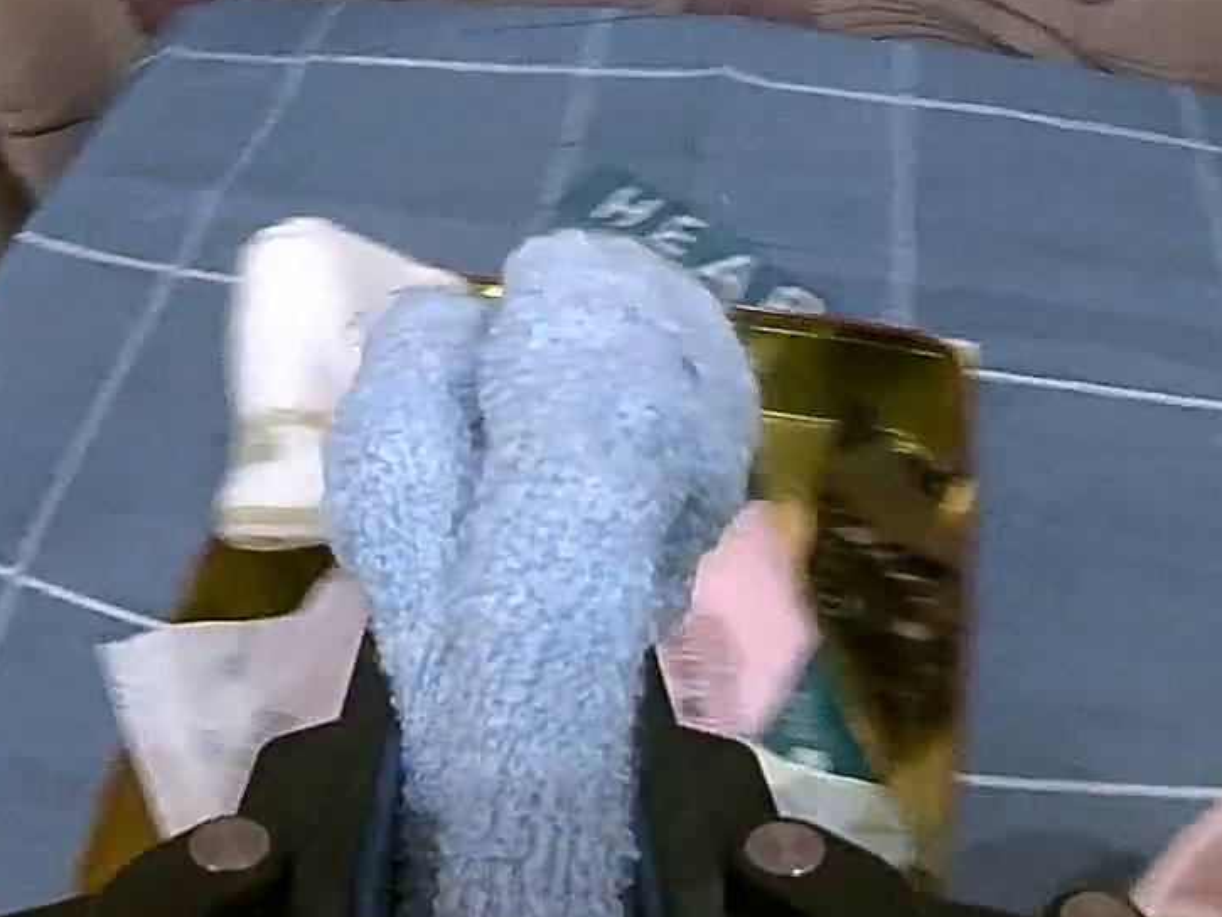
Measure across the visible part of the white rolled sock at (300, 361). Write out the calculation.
Real span ≈ 7.6 cm
Endpoints: (217, 519), (365, 239)
Span in the image = √((365 − 217)² + (519 − 239)²) = 317 px
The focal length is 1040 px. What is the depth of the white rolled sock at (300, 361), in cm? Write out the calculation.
Distance = focal length × real span ÷ span in the image = 1040 × 7.6 ÷ 317 = 24.9 cm
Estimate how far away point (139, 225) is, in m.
0.380
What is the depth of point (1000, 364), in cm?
29.8
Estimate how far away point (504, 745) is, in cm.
8.2
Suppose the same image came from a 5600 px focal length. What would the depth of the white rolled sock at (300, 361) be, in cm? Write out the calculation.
Distance = focal length × real span ÷ span in the image = 5600 × 7.6 ÷ 317 = 134.3 cm
